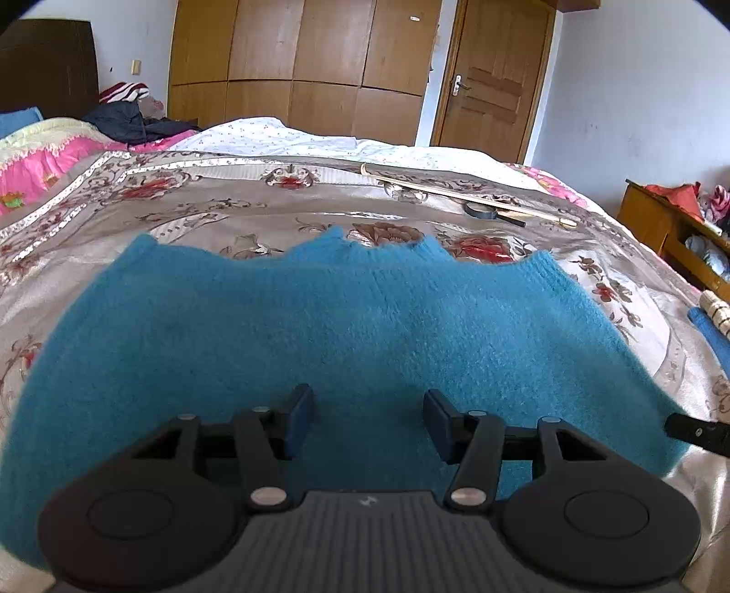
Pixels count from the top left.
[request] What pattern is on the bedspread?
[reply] It has a floral pattern with red flowers and brownish leaves.
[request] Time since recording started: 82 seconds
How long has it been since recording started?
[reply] 82 seconds
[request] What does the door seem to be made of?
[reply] Wood
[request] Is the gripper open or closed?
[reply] The gripper is open, with a gap between its two fingers.
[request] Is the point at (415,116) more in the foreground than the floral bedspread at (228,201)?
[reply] No.
